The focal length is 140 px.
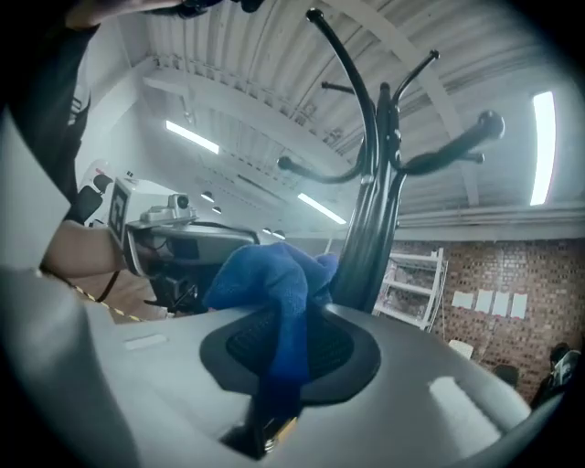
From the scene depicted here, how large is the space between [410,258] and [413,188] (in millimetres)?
1184

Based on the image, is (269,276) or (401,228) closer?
(269,276)

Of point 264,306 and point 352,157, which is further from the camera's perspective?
point 352,157

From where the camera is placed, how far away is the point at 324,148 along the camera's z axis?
188.5cm

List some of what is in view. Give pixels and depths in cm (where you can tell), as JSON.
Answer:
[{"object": "blue cloth", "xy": [274, 283], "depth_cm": 9.9}, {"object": "pole", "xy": [370, 228]}]

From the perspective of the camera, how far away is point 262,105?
60.30 inches

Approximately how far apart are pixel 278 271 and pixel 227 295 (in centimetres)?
4.7

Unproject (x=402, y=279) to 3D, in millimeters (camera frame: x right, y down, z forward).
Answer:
(1987, 879, 2090)

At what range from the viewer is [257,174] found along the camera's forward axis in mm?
3512

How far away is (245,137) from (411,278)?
160.47 inches

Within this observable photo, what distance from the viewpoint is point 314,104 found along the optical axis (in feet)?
4.424

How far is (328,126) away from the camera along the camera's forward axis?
1.591m

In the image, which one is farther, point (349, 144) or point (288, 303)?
point (349, 144)

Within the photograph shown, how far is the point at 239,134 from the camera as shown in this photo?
2.283 m

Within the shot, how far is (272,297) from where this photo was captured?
97mm

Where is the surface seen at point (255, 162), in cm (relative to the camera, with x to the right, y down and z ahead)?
(-94.9, -168.0, 307.1)

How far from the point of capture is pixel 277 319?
0.094m

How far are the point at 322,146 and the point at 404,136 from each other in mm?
1137
